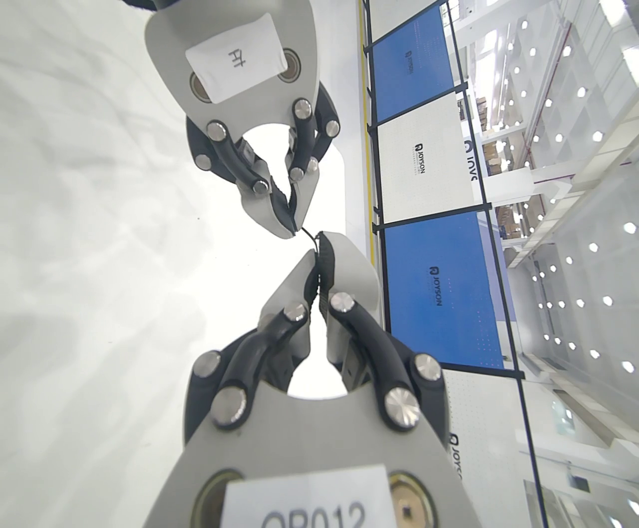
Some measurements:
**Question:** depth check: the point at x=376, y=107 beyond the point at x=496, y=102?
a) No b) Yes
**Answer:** a)

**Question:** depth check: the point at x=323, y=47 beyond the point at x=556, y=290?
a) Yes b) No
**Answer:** b)

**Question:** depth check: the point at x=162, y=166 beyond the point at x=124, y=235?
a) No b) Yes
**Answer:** b)

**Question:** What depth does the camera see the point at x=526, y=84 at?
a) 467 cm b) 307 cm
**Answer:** a)

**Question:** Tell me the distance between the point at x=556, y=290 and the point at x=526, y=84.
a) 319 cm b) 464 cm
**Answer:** b)

